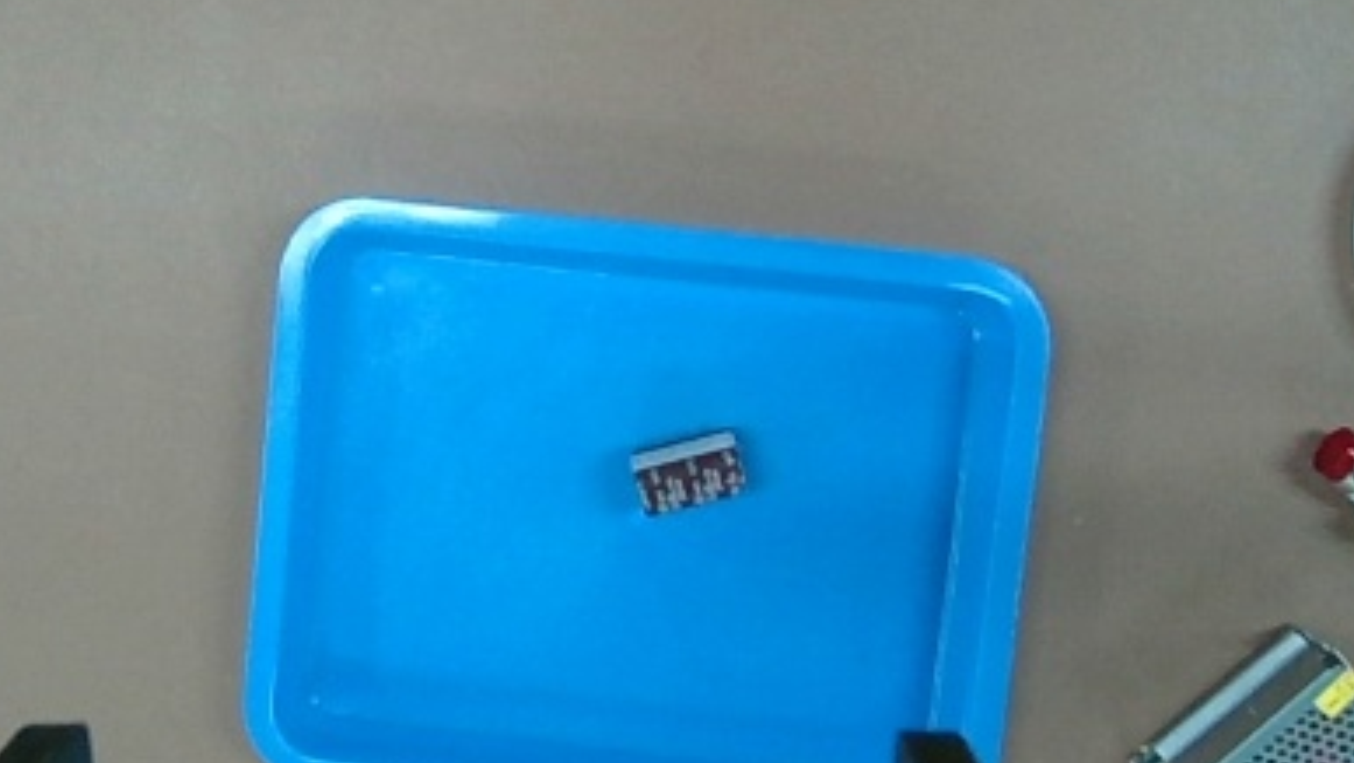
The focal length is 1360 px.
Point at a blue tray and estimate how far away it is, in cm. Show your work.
Location: (477, 631)
Opposite edges: (263, 488), (1019, 564)
Span in the image = √((1019 − 263)² + (564 − 488)²) = 760 px
Physical span ≈ 33.0 cm
Depth = focal length × physical span / span in the image = 1360 × 33.0 / 760 = 59.1 cm
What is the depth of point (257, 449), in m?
0.623
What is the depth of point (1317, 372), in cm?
60.8
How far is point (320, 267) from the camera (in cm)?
59.3
